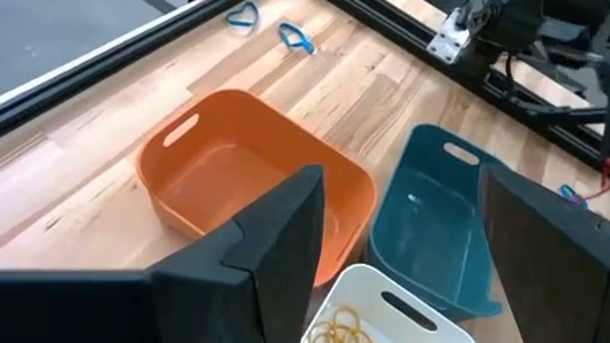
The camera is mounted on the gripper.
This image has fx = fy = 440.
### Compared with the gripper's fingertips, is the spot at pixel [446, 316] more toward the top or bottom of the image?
bottom

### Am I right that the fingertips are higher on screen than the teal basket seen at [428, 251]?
yep

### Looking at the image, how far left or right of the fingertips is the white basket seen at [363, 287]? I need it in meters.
0.015 meters left

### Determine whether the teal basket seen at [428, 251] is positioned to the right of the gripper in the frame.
yep

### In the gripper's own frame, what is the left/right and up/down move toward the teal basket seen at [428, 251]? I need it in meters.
0.059 meters right, 0.272 meters down

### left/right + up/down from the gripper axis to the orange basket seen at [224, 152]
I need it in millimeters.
176 millimeters left, 159 millimeters down

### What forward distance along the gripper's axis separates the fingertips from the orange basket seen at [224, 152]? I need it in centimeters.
35.1 centimeters

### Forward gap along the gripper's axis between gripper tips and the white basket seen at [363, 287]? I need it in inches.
8.6 inches

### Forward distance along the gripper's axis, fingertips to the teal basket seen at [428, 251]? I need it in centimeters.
32.2 centimeters

